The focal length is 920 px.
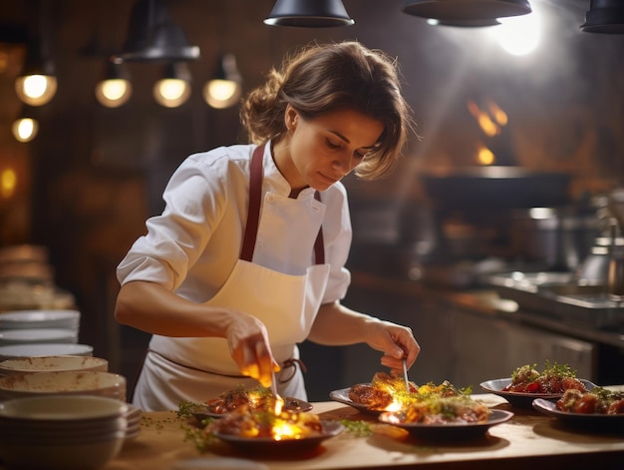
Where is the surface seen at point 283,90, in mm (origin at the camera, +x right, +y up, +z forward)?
(-87, 441, 2811)

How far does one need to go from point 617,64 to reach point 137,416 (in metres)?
5.04

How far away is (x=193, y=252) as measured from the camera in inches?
101

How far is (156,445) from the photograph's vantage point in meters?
2.13

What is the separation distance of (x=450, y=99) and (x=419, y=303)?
2429mm

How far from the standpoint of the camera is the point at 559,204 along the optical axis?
20.8 feet

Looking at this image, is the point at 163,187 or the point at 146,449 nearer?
the point at 146,449

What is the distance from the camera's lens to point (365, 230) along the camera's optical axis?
7652mm

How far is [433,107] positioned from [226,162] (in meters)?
4.91

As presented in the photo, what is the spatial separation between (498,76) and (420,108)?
2.26 feet

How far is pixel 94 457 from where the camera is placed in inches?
72.4

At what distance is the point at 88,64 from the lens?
9.32 meters

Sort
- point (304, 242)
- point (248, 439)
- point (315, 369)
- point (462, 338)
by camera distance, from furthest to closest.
point (315, 369) > point (462, 338) > point (304, 242) > point (248, 439)

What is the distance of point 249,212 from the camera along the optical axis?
9.30ft

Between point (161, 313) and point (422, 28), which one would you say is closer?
point (161, 313)

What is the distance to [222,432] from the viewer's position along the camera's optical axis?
2.06 meters

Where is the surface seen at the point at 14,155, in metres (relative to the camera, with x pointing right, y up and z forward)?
(-3.35, 0.90, 10.38)

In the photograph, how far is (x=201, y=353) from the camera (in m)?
2.92

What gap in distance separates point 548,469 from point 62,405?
3.57 feet

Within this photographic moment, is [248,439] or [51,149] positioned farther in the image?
[51,149]

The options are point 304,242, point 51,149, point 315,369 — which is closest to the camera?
point 304,242

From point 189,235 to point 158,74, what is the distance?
6.84m

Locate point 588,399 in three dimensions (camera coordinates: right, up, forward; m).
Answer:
(0.70, -0.42, 2.34)
